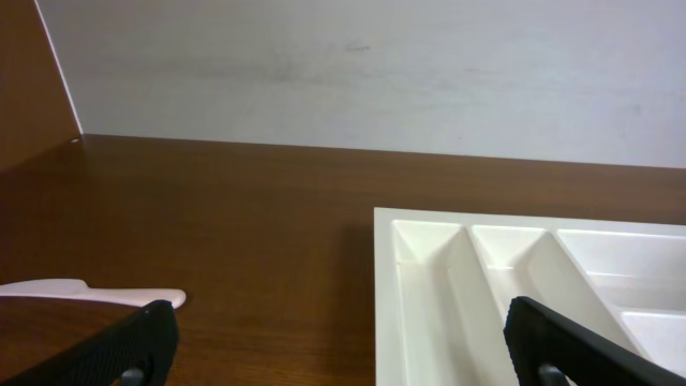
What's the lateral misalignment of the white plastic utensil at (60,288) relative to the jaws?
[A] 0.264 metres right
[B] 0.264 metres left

B

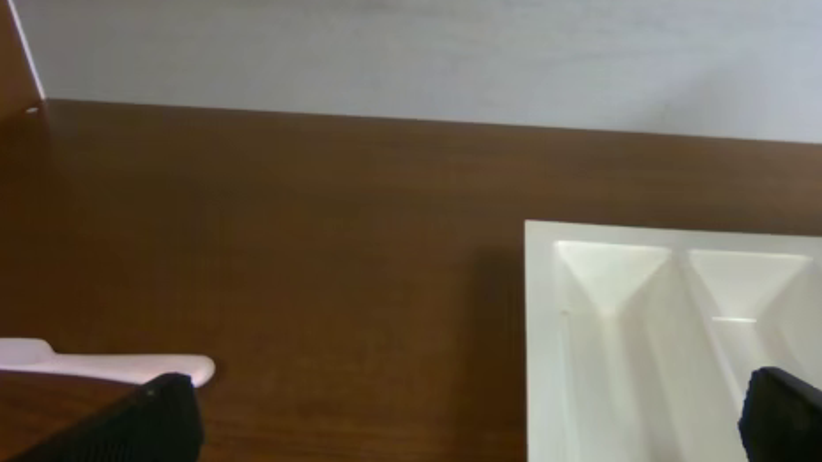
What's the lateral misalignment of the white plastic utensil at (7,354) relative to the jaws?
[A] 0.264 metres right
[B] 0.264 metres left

B

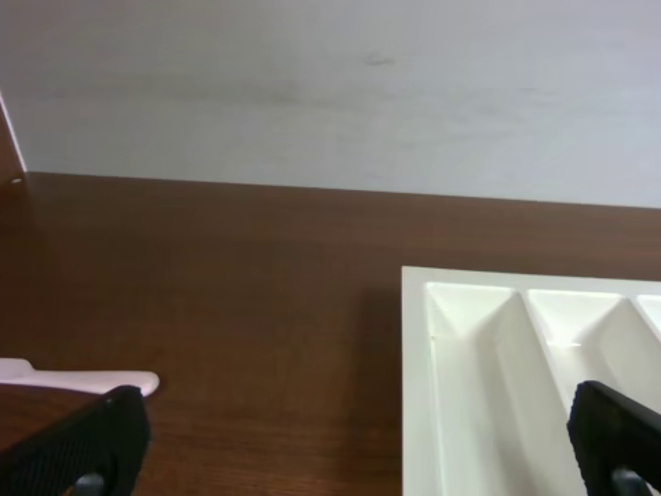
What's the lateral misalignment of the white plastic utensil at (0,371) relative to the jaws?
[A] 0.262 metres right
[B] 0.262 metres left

B

